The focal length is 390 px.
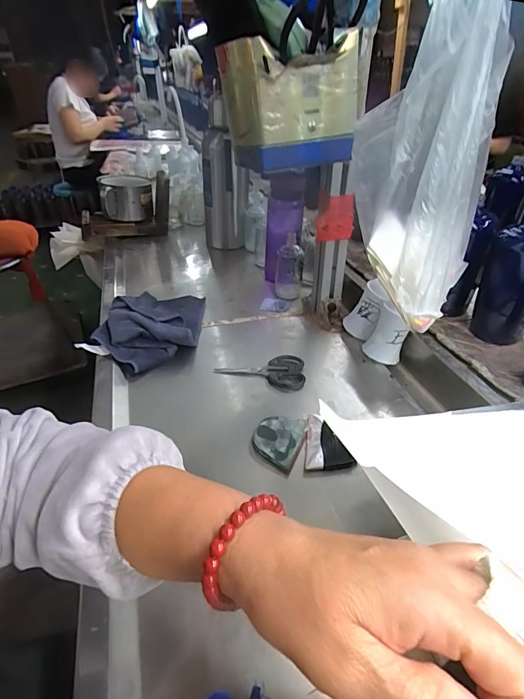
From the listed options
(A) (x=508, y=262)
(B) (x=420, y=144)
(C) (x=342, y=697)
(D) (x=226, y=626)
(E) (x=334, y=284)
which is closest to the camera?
(C) (x=342, y=697)

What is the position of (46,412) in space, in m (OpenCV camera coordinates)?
(-0.164, 0.048, 0.297)

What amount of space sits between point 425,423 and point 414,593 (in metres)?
0.274

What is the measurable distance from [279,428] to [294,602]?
0.325 metres

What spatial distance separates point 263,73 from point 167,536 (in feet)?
1.609

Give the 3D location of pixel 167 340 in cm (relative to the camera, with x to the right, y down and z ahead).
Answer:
(-14.6, -1.4, 60.2)

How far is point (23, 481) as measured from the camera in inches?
9.66

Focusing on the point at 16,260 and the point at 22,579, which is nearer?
the point at 22,579

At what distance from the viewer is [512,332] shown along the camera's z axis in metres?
0.607

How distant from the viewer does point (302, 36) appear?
1.432 ft

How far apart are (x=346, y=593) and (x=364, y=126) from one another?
14.94 inches

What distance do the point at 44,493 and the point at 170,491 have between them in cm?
8.5

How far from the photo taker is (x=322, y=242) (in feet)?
2.059

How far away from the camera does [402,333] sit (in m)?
0.596

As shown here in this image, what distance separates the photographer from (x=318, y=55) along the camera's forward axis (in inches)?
18.45

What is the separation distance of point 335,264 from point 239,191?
0.342 m

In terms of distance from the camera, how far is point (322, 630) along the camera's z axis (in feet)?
0.475

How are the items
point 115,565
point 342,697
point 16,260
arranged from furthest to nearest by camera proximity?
point 16,260 > point 115,565 > point 342,697

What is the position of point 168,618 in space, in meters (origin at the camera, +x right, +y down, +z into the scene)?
(-0.078, 0.226, 0.328)

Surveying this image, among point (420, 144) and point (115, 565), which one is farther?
point (420, 144)

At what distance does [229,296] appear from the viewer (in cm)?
77.6

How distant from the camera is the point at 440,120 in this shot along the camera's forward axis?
32.7 cm
